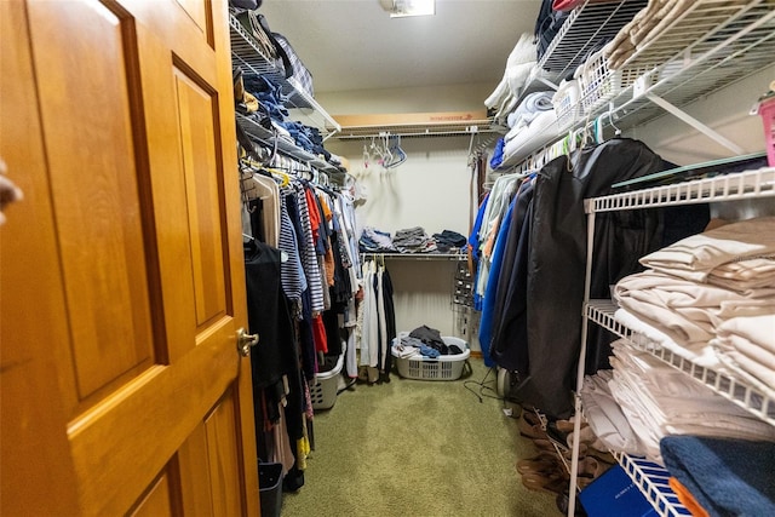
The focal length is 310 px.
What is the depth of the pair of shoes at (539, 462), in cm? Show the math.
Edges: (516, 465), (560, 461)
Physical size ≈ 21.6 cm
Apparent size = √((560 − 516)² + (465 − 461)²) = 44 px
Distance = focal length × physical size ÷ apparent size = 310 × 21.6 ÷ 44 = 152.2 cm
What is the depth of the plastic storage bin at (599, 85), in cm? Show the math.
Edges: (580, 103), (621, 73)
Physical size ≈ 17.5 cm
Apparent size = √((621 − 580)² + (103 − 73)²) = 51 px
Distance = focal length × physical size ÷ apparent size = 310 × 17.5 ÷ 51 = 106.4 cm
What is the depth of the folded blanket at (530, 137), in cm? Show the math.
Edges: (503, 154), (556, 119)
Physical size ≈ 32.4 cm
Apparent size = √((556 − 503)² + (154 − 119)²) = 64 px
Distance = focal length × physical size ÷ apparent size = 310 × 32.4 ÷ 64 = 156.9 cm
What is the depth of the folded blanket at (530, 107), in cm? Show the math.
Edges: (506, 121), (553, 93)
Physical size ≈ 28.5 cm
Apparent size = √((553 − 506)² + (121 − 93)²) = 55 px
Distance = focal length × physical size ÷ apparent size = 310 × 28.5 ÷ 55 = 160.6 cm
